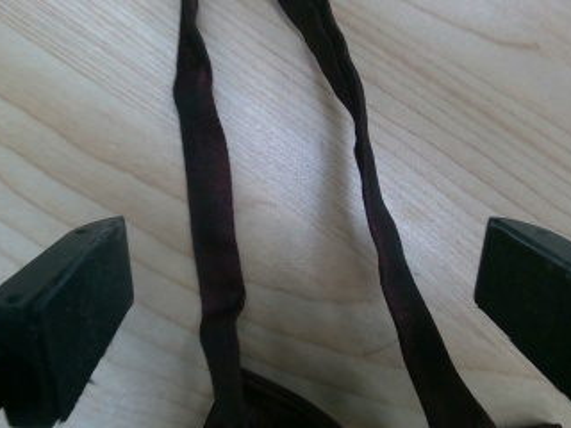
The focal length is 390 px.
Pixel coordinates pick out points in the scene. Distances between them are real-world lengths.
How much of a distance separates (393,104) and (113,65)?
0.09 meters

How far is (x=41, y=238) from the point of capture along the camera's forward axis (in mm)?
112

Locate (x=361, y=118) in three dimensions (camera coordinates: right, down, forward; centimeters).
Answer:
(2.4, -3.1, 12.5)

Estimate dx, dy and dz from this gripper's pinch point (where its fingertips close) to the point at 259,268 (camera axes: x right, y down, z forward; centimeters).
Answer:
(-1.3, 1.0, 0.8)

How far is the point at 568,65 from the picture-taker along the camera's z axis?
0.444ft

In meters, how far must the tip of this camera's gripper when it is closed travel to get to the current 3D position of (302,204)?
0.01

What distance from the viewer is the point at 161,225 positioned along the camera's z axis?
117mm

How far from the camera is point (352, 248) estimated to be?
0.409 feet

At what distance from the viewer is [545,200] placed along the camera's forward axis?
0.439 feet

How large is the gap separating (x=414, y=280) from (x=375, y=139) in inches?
1.87

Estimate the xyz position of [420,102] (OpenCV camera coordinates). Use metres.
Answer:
(0.044, -0.037, 0.128)

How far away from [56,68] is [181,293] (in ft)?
0.25

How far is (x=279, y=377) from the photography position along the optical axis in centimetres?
12.1

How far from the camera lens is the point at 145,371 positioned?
116mm

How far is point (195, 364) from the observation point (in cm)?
11.8

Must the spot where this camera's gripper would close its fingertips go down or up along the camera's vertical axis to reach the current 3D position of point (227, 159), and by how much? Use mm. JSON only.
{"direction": "up", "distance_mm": 23}

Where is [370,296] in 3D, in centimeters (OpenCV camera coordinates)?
(2.7, 2.7, 12.5)

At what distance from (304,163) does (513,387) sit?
0.336ft

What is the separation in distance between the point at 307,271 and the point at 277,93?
5.7 centimetres

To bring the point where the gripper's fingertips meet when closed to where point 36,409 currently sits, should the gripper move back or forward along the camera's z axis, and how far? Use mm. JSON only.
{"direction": "back", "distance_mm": 53}

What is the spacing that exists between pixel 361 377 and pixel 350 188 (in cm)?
6.1

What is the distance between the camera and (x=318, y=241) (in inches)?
4.85
